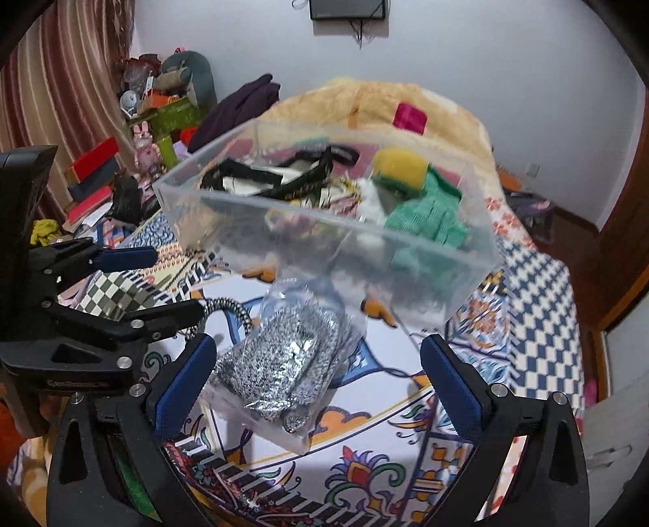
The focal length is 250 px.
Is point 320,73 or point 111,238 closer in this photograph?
point 111,238

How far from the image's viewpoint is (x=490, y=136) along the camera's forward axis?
1063 millimetres

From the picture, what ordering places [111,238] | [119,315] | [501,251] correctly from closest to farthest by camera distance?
[119,315], [501,251], [111,238]

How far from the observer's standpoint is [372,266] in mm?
153

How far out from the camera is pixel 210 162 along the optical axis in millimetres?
216

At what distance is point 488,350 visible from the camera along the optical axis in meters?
0.16

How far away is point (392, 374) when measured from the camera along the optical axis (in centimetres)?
14.8

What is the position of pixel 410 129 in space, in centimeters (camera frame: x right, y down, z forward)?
(23.6, -35.0, 53.2)

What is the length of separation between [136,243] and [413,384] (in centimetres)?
30.4

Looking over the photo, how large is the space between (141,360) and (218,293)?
10.3cm

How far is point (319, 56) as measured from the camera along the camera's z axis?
3.445ft

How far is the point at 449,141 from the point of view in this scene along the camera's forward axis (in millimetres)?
523

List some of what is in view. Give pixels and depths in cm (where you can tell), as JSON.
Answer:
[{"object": "clear plastic box", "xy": [324, 231]}, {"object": "colourful blanket", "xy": [365, 101], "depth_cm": 54.6}, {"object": "yellow sponge", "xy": [400, 163], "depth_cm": 16.0}, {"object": "green cloth", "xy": [429, 219], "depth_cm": 15.9}, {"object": "dark garment", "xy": [239, 109], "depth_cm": 68.5}]

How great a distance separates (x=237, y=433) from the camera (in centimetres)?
12.3

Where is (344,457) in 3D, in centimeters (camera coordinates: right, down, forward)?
(1.6, 10.9, 11.5)

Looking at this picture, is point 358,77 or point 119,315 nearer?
point 119,315

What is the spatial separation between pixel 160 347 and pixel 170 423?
0.12 m

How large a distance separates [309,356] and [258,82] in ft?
3.36
